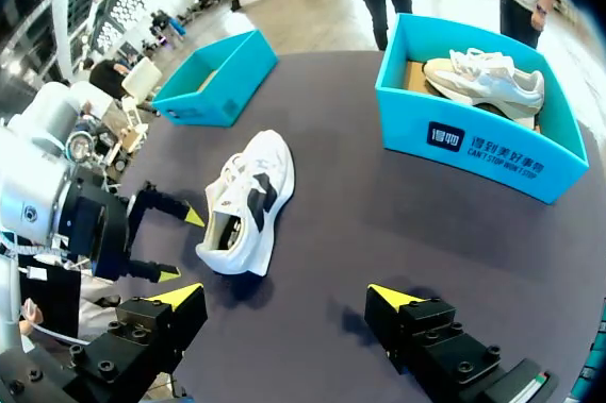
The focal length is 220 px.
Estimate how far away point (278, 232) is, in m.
0.40
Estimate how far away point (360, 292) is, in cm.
30.5
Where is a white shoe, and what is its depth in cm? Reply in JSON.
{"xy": [245, 201], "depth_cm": 34.1}
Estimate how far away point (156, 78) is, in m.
1.96
